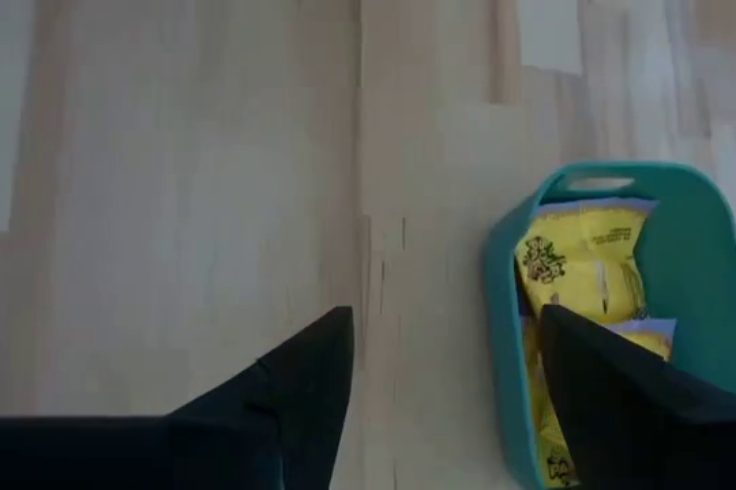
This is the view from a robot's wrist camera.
Given the gripper's current pointing direction, how far ahead of the fingertips is the teal bin at <688, 257>? Answer: 0.100 m
Is the gripper lined up with the yellow candy packet at <574, 251> to within 0.04 m? Answer: No
0.05 m forward along the gripper axis — would that still leave it short of the yellow candy packet at <574, 251>? Answer: Yes
